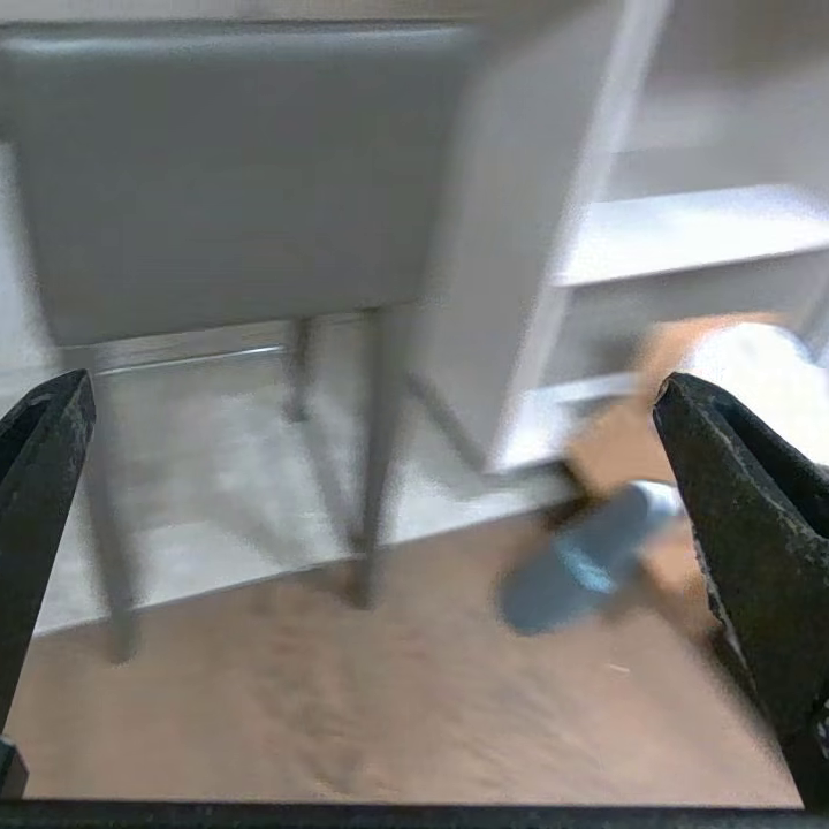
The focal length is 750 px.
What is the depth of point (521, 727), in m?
0.967
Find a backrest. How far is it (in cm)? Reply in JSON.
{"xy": [230, 145], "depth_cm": 56.9}
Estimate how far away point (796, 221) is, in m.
1.113
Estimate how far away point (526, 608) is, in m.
1.054
